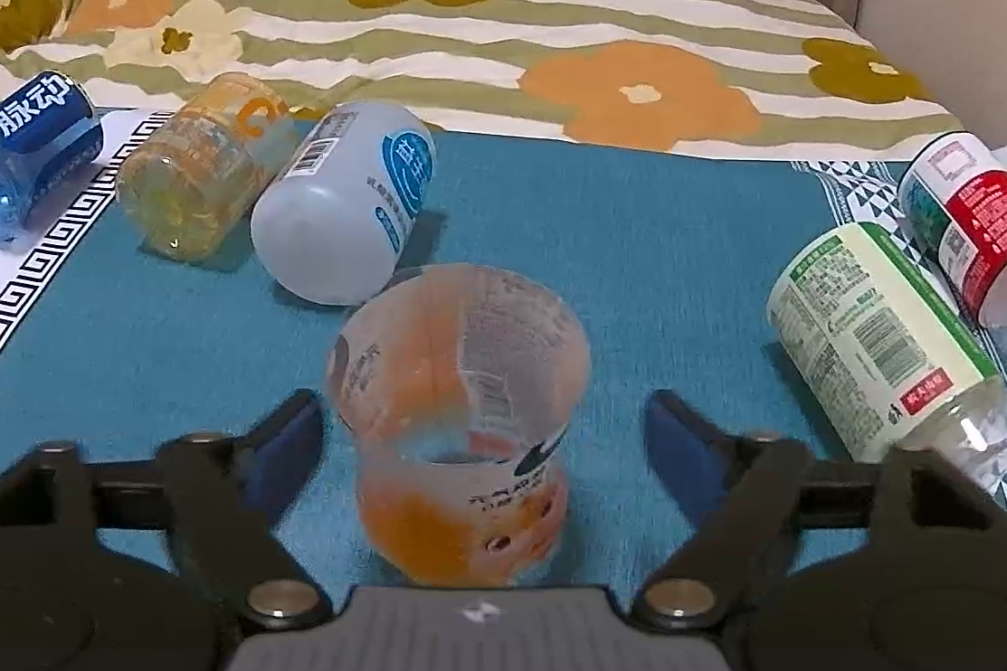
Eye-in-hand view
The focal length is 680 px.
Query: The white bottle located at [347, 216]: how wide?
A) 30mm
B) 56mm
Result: B) 56mm
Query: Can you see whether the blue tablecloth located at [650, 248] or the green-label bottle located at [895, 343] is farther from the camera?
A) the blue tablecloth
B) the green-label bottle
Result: A) the blue tablecloth
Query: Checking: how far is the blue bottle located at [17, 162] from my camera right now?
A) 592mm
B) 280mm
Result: B) 280mm
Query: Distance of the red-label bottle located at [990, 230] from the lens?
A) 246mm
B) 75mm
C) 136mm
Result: A) 246mm
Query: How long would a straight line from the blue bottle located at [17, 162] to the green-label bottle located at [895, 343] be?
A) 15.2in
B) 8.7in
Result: A) 15.2in
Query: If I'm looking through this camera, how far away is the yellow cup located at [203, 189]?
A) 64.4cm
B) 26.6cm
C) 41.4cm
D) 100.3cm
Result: B) 26.6cm
